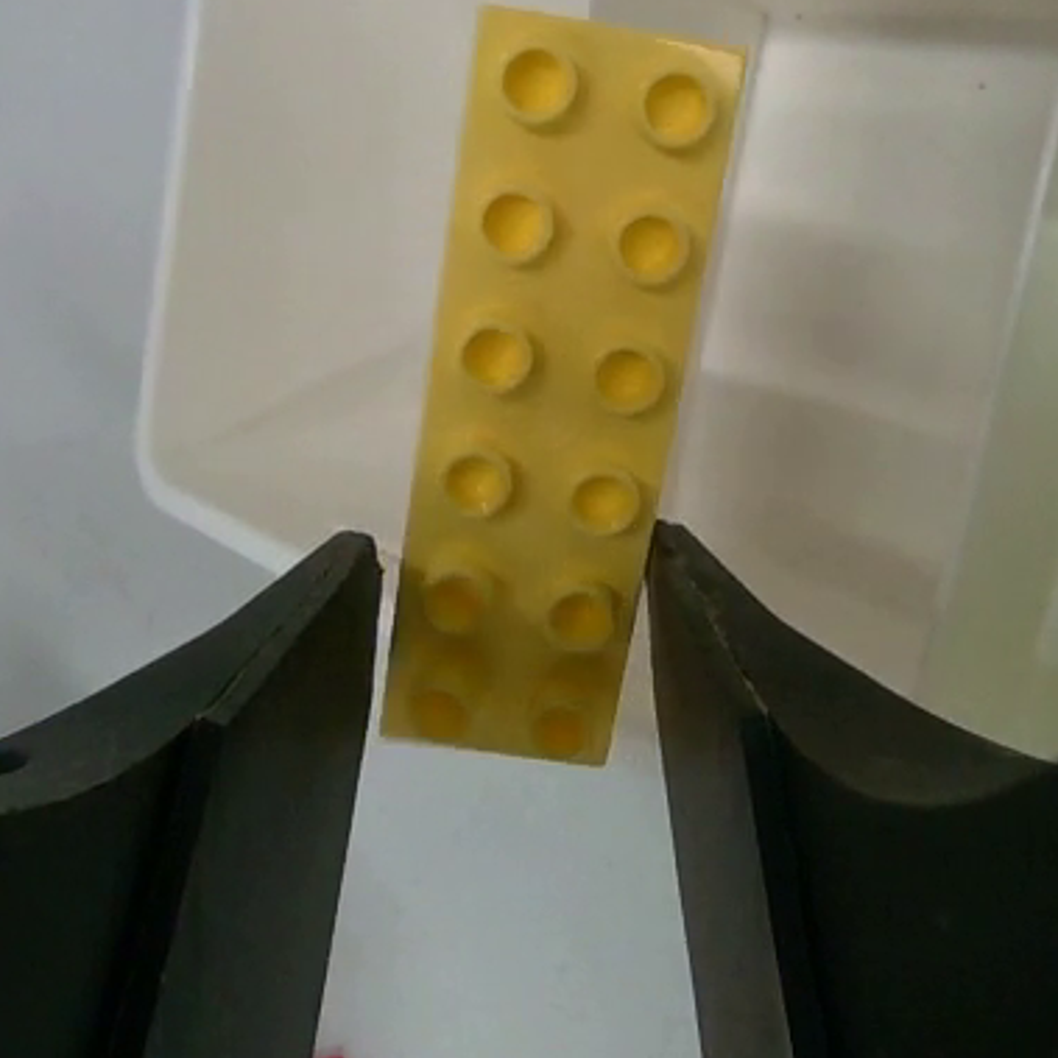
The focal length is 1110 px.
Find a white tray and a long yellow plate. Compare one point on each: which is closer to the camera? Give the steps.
White tray: pixel (182, 319), depth ≈ 24.6 cm
Long yellow plate: pixel (573, 238), depth ≈ 13.1 cm
Depths: 13.1 < 24.6
Answer: long yellow plate
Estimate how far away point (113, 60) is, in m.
0.44
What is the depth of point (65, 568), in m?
0.47
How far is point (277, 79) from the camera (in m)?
0.25
